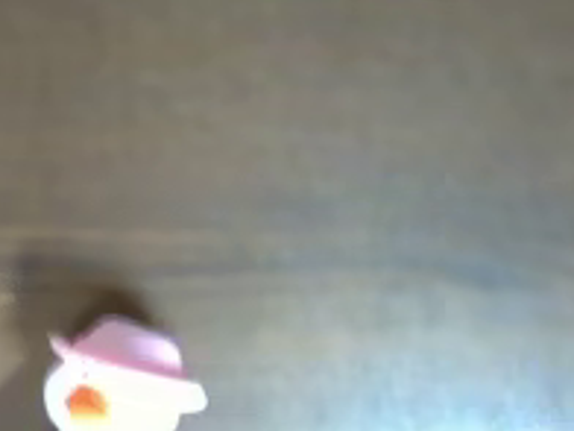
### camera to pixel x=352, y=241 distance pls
42.2 centimeters.

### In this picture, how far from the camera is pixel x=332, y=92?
41.2 centimeters.

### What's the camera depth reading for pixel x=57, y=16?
38.2 centimeters.

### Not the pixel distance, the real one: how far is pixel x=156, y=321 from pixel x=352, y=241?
9.0 centimeters.

